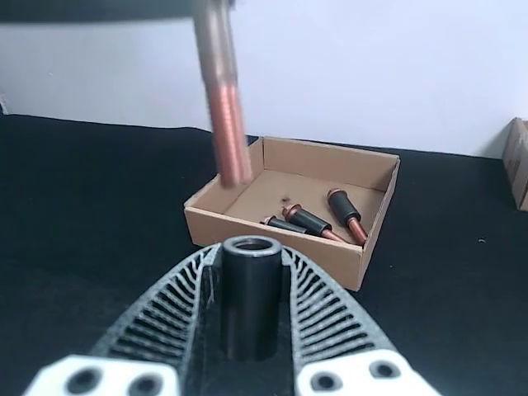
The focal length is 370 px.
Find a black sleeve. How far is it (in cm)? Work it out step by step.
Position in the image: (250, 308)
Opposite edges: (252, 236), (252, 360)
Span in the image = 360 - 236 = 124 px
Actual span: about 4.1 cm
Depth = focal length * actual span / span in the image = 370 * 4.1 / 124 = 12.2 cm
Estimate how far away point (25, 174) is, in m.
0.509
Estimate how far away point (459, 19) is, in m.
0.395
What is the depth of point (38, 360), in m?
0.262
